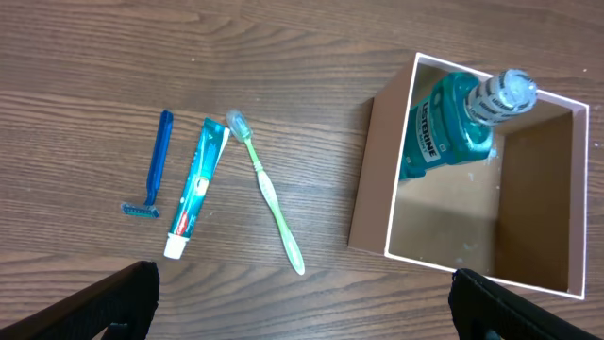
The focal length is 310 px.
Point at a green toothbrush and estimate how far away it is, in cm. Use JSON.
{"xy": [238, 123], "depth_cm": 32.1}
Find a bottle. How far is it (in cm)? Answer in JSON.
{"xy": [454, 117], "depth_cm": 24.4}
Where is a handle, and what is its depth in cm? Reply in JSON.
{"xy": [166, 118], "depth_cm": 32.4}
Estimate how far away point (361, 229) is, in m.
0.309
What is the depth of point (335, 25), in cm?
38.6
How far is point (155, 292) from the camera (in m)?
0.095
